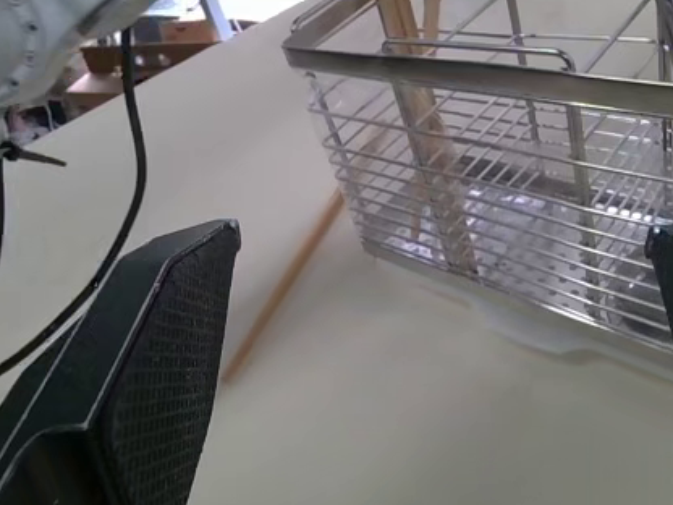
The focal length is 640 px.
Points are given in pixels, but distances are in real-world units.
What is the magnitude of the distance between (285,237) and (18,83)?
0.19 m

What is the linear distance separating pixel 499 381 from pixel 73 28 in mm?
229

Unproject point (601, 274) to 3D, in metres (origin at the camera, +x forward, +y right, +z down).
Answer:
(0.247, 0.102, 0.008)

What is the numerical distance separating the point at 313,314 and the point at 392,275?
0.158 feet

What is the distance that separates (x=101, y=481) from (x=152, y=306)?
0.69 inches

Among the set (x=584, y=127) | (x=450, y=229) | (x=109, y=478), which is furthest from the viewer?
(x=450, y=229)

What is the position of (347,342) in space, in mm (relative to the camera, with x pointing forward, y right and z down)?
(328, 5, 45)

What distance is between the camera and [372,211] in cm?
35.3

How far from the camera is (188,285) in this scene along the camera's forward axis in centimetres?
7.8

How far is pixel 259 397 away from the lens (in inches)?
12.54

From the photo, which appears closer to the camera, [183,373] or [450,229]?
[183,373]

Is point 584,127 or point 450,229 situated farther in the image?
point 450,229

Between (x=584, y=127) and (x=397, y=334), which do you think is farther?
(x=397, y=334)

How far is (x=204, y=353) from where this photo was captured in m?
0.08

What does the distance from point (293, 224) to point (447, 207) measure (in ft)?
0.47

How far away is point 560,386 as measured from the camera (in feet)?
0.88

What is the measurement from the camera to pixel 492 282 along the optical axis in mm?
310

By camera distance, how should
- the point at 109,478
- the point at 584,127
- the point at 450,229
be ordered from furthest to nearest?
the point at 450,229 > the point at 584,127 > the point at 109,478

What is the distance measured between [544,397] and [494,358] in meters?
0.03

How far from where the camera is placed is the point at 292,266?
0.39 m

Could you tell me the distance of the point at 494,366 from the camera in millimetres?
287

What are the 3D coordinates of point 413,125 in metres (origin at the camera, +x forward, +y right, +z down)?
(0.258, 0.031, -0.052)

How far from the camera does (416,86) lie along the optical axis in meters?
0.23
